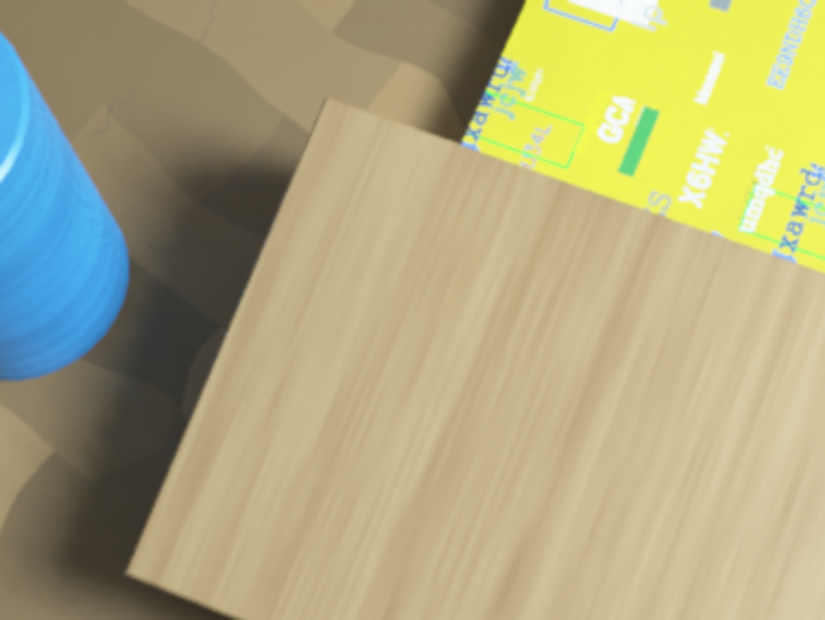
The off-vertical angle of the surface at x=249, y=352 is 80 deg.
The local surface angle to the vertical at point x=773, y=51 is 90 deg.
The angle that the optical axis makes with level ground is 67 deg.
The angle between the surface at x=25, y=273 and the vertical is 0 deg.
